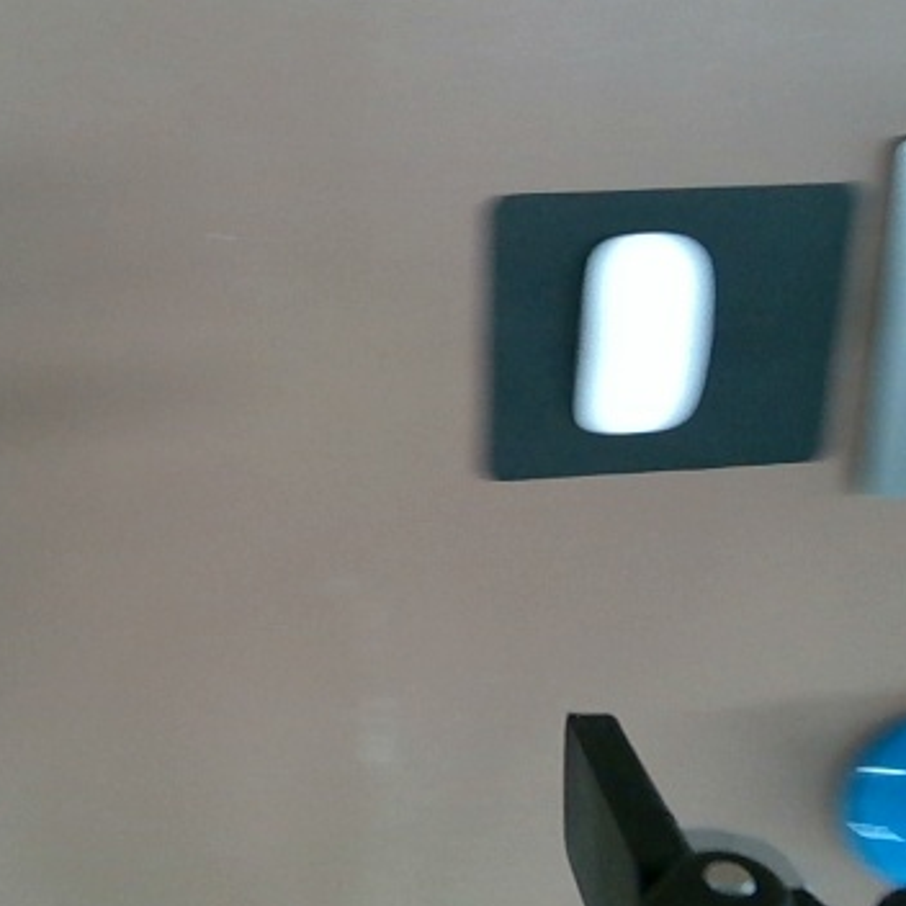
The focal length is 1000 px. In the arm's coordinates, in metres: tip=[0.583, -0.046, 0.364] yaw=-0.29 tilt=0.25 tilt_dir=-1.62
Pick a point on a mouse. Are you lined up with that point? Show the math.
Mouse: at (647, 289)
Where the gripper would land: (270, 246)
Gap right in the picture ≈ 0.201 m
Gap up in the picture ≈ -0.031 m
Picture right, in the arm's axes = (cos(yaw), sin(yaw)) = (cos(-0.29), sin(-0.29)) = (0.958, -0.286)
Picture up, in the arm's axes = (-sin(yaw), cos(yaw)) = (0.286, 0.958)
Move = gap right * picture right + gap up * picture up = 0.201 * (0.958, -0.286) + (-0.031) * (0.286, 0.958) = (0.184, -0.087) m
New position = tip + move = (0.583, -0.046) + (0.184, -0.087) = (0.767, -0.133) m
Length of the move = sqrt(0.184^2 + (-0.087)^2) = 0.204 m
Lined up (within 0.02 m)? 0.204 >= 0.02, so no
